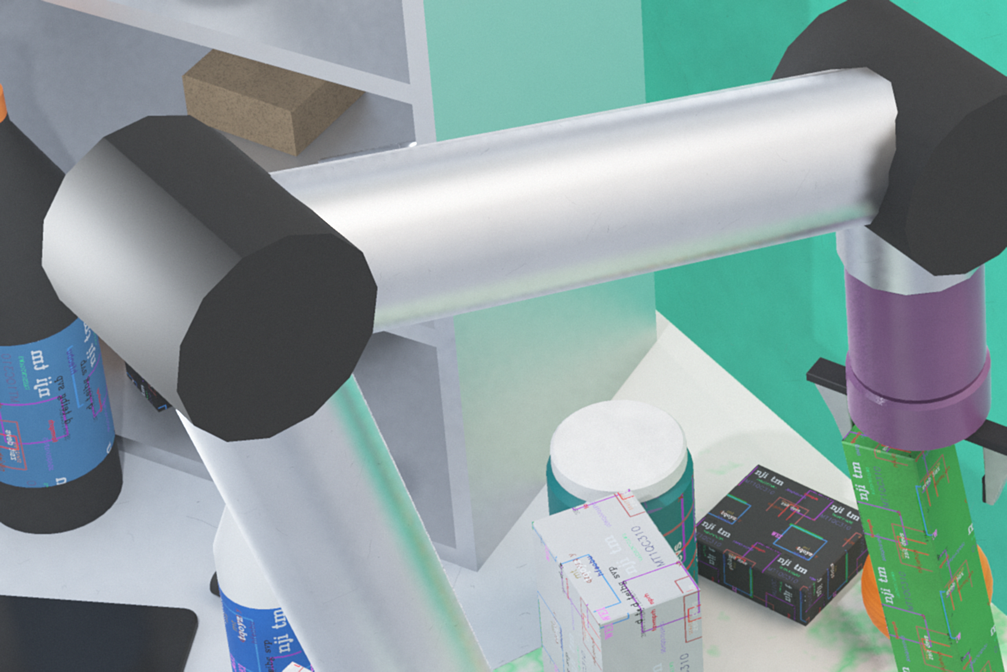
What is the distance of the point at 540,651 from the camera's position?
2145 millimetres

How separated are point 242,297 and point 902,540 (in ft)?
1.887

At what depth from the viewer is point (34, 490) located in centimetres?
222.7

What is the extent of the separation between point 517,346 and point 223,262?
0.739 metres

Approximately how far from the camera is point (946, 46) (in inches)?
67.52

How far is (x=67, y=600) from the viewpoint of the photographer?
2.192 meters

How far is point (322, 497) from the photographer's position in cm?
155.6

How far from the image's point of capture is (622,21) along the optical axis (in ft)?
7.113

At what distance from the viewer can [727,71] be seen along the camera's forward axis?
2.613m

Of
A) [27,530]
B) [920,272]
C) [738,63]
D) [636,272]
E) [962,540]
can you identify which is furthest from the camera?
[738,63]

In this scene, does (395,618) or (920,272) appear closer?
(395,618)

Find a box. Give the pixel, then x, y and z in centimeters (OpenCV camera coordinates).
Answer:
(781,544), at (16.7, 12.6, 216.0)

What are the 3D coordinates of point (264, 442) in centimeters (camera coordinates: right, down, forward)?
(-10.1, 4.5, 152.3)

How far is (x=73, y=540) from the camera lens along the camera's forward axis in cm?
224.6

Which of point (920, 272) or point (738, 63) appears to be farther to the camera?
point (738, 63)

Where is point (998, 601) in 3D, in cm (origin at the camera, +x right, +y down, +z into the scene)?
(35.7, 19.2, 258.8)

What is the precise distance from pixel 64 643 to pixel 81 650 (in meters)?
0.013

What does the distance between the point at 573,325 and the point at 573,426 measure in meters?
0.160
